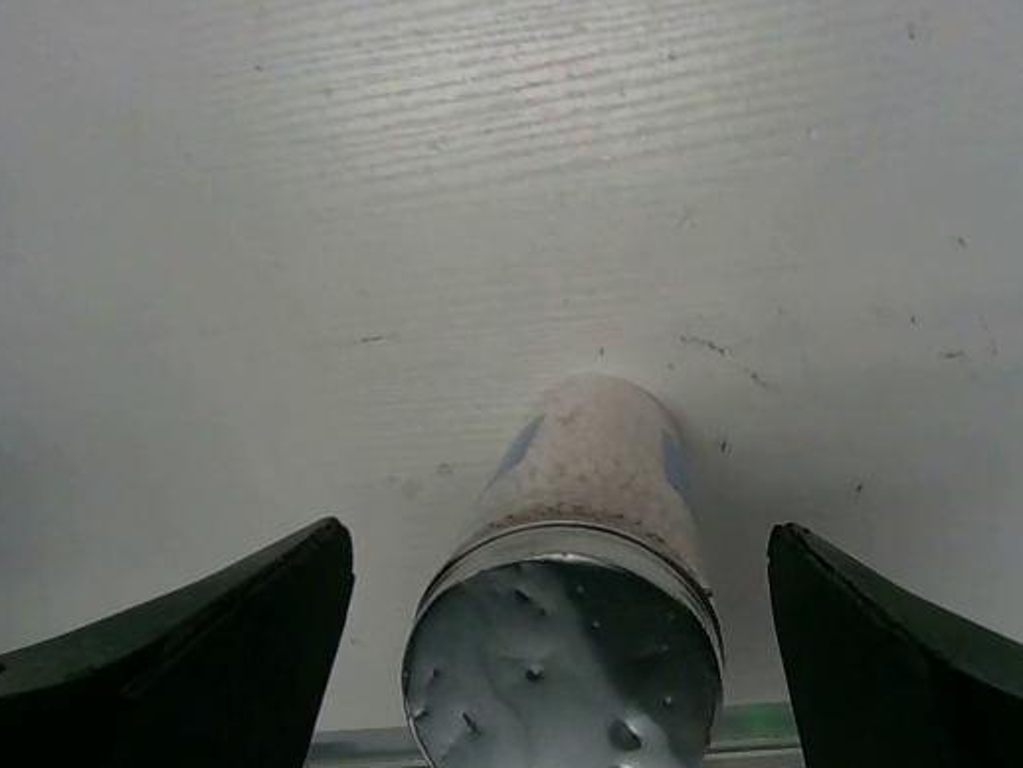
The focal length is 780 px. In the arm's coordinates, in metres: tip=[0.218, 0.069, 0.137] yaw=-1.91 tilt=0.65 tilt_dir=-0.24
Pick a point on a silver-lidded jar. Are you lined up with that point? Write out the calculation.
Silver-lidded jar: pixel (562, 660)
Going straight down, the gripper lands at: (559, 539)
Offset right in the picture: about 0.003 m
Offset up in the picture: about -0.014 m
Picture right, in the arm's axes = (cos(yaw), sin(yaw)) = (cos(-1.91), sin(-1.91)) = (-0.333, -0.943)
Picture up, in the arm's axes = (-sin(yaw), cos(yaw)) = (0.943, -0.333)
Move = offset right * picture right + offset up * picture up = 0.003 * (-0.333, -0.943) + (-0.014) * (0.943, -0.333) = (-0.014, 0.002) m
New position = tip + move = (0.218, 0.069) + (-0.014, 0.002) = (0.204, 0.071) m
Distance to move = sqrt((-0.014)^2 + 0.002^2) = 0.014 m
Lined up (within 0.02 m)? 0.014 < 0.02, so yes
